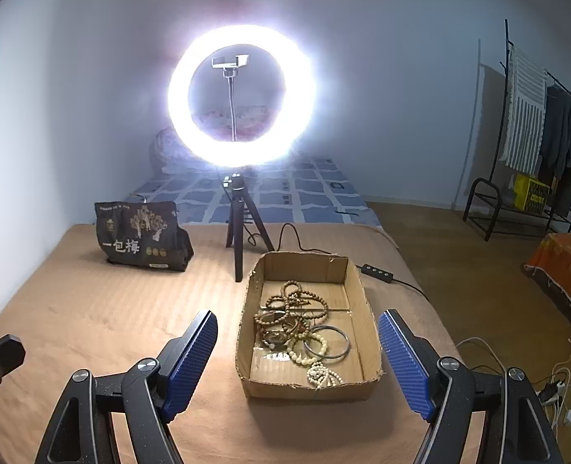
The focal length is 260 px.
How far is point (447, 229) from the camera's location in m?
1.477

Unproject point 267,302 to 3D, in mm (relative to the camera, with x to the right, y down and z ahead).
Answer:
(-32, 118, 417)

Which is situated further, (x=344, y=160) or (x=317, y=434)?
(x=344, y=160)

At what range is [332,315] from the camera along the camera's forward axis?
1.319 ft

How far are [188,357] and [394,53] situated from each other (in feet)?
6.346

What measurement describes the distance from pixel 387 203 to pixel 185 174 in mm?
1439

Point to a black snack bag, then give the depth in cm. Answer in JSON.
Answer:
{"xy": [142, 239], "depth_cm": 48.5}

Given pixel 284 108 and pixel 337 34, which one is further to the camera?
pixel 337 34

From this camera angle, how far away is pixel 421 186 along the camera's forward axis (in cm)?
177.5

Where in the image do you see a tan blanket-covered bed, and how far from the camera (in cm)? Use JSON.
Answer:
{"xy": [96, 322], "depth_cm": 34.8}

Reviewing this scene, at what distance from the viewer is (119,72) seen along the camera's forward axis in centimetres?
72.4

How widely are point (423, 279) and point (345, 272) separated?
76.8cm

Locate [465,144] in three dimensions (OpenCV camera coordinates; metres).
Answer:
(1.425, -0.725, 1.578)

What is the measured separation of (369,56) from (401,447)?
1888 mm

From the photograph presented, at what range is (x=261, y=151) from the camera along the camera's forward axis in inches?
16.83

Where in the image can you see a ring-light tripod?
(237, 234)

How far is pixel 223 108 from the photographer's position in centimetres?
113.5

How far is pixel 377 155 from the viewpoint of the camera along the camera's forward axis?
1680mm

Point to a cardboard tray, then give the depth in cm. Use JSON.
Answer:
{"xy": [369, 334], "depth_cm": 31.7}

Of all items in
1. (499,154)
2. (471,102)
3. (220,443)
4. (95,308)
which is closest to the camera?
(220,443)

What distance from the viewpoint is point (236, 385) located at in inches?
11.27
